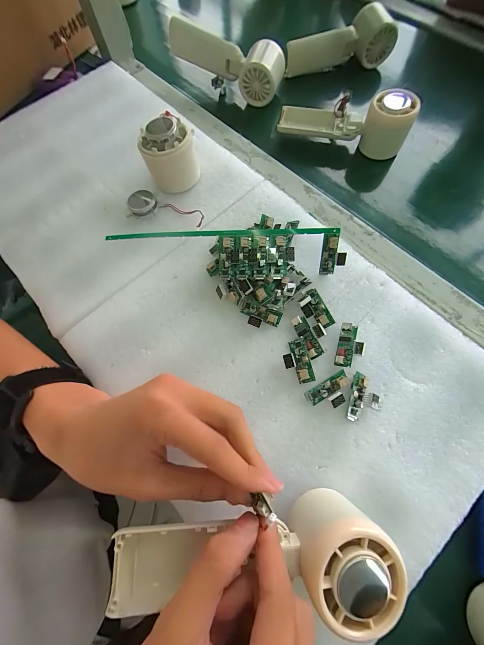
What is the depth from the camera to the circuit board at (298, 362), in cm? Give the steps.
Opposite edges: (290, 341), (304, 384)
Real size across the line of sight ≈ 3.8 cm
Apparent size = √((304 - 290)² + (384 - 341)²) = 45 px
Focal length ≈ 270 px
Depth = focal length × real size / apparent size = 270 × 3.8 / 45 = 22.8 cm
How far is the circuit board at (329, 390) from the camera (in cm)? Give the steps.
Opposite edges: (308, 401), (347, 376)
Real size across the line of sight ≈ 3.8 cm
Apparent size = √((347 - 308)² + (401 - 376)²) = 46 px
Depth = focal length × real size / apparent size = 270 × 3.8 / 46 = 22.3 cm
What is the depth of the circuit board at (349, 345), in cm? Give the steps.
Opposite edges: (351, 323), (343, 367)
Real size across the line of sight ≈ 4.0 cm
Apparent size = √((351 - 343)² + (367 - 323)²) = 45 px
Depth = focal length × real size / apparent size = 270 × 4.0 / 45 = 24.0 cm
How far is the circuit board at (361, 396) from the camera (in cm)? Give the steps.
Opposite edges: (360, 372), (352, 421)
Real size across the line of sight ≈ 4.1 cm
Apparent size = √((360 - 352)² + (421 - 372)²) = 50 px
Depth = focal length × real size / apparent size = 270 × 4.1 / 50 = 22.1 cm
